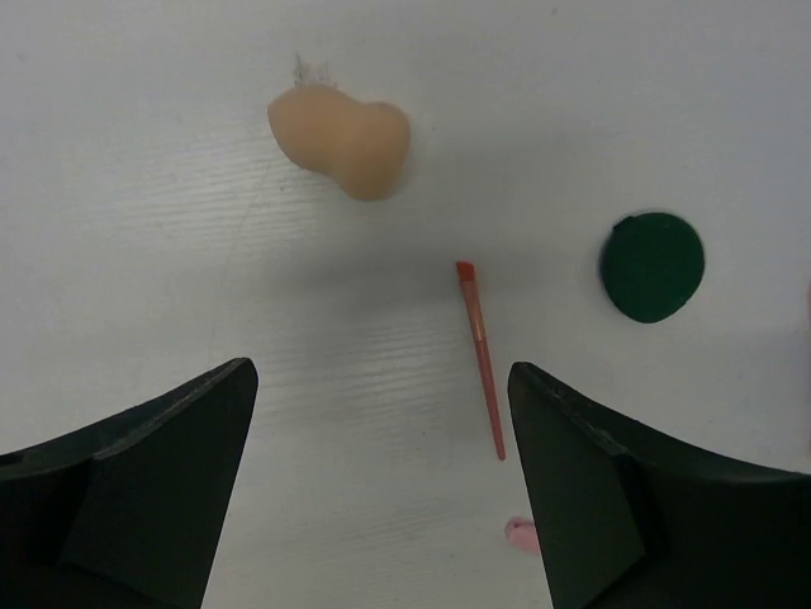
Tell me which way, left or right, the TCP should go for the orange-red stick at (465,269).
Options: left | right
right
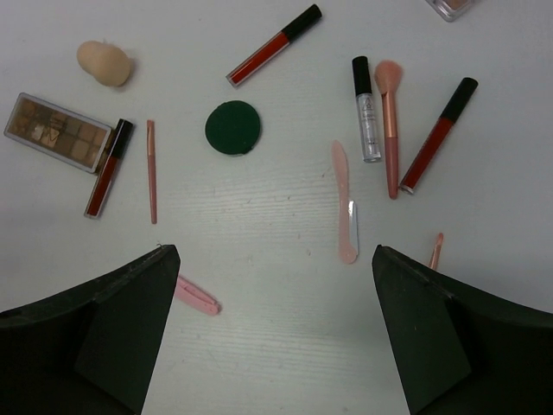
Tell me which way, left or right, the TCP should go for the dark-red lip gloss tube at (467,86).
Options: right | left
right
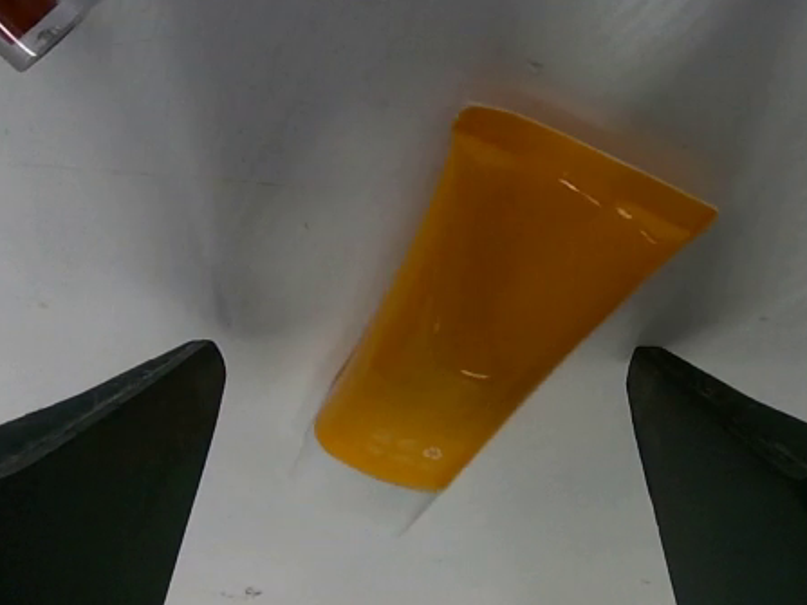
Tell me which way, left or right, the TCP should go for the orange tube at (540,233).
Options: right | left
right
